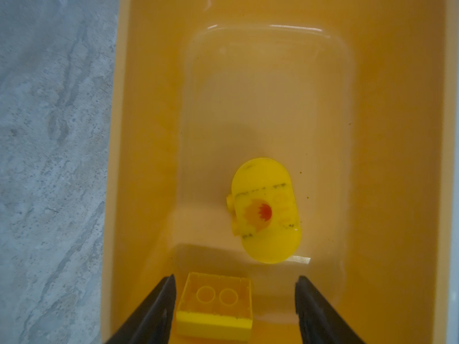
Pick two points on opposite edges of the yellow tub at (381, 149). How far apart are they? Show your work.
True size ≈ 16.3 cm
Edges: (109, 165), (452, 174)
Size in the image = √((452 - 109)² + (174 - 165)²) = 343 px
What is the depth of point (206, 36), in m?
0.153
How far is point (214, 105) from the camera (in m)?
0.155
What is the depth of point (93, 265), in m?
0.159
